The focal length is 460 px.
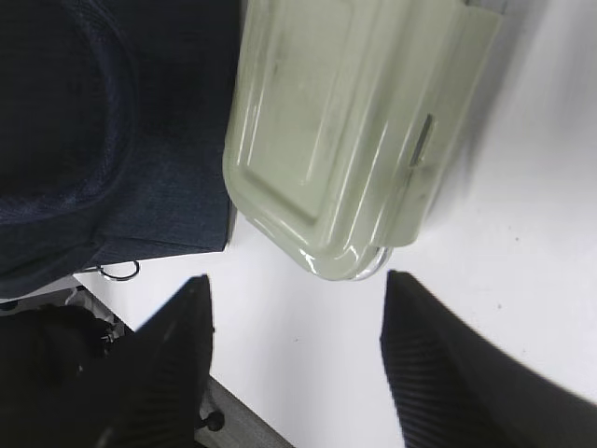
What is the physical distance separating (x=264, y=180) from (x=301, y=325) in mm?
124

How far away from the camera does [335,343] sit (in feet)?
0.906

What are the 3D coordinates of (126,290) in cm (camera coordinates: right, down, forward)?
(-19.6, 9.4, 51.8)

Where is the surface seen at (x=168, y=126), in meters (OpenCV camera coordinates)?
(-0.075, -0.046, 0.259)

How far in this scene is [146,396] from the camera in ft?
0.234

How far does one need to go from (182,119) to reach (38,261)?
0.394 feet

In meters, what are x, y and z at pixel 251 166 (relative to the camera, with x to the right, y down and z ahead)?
(-0.024, -0.019, 0.219)

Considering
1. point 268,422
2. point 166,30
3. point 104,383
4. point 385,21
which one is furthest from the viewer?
point 268,422

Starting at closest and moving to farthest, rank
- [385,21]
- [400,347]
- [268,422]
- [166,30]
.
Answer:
[400,347] < [385,21] < [166,30] < [268,422]

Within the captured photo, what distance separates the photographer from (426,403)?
8.7 cm

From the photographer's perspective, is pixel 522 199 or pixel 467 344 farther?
pixel 522 199

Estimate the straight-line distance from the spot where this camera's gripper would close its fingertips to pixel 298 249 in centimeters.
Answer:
8.1

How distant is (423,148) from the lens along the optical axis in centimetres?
16.4

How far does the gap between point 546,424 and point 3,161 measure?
0.719ft

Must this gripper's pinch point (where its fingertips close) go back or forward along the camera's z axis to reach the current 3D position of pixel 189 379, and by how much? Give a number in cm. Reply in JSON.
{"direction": "back", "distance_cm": 2.4}

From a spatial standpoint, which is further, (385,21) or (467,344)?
(385,21)

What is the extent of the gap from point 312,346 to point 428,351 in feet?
0.713

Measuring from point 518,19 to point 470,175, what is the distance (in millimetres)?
64

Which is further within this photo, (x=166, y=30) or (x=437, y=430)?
(x=166, y=30)

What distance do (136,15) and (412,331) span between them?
223mm

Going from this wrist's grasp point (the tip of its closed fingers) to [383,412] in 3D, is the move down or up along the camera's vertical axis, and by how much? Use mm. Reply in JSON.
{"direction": "down", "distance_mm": 87}

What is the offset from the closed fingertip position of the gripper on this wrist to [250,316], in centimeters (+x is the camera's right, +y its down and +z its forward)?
(-3.6, 5.6, 22.0)

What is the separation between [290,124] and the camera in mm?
195

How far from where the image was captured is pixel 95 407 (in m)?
0.065

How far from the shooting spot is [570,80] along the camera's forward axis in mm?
168

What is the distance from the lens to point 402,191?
17.0 centimetres

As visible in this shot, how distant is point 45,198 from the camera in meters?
0.197
